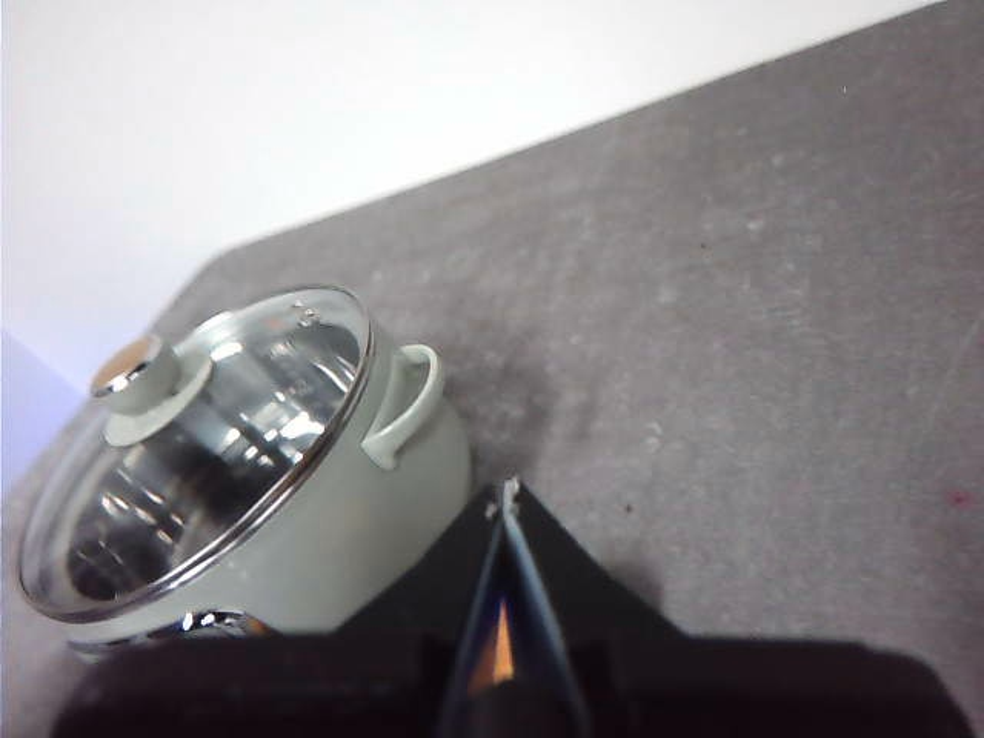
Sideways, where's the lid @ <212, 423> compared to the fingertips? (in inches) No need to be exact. 8 inches left
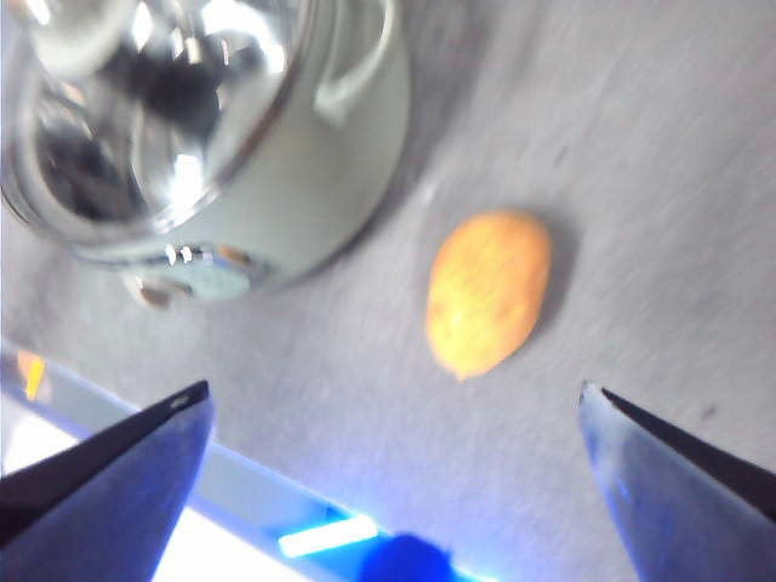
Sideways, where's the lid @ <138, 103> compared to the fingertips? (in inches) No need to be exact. 7 inches left
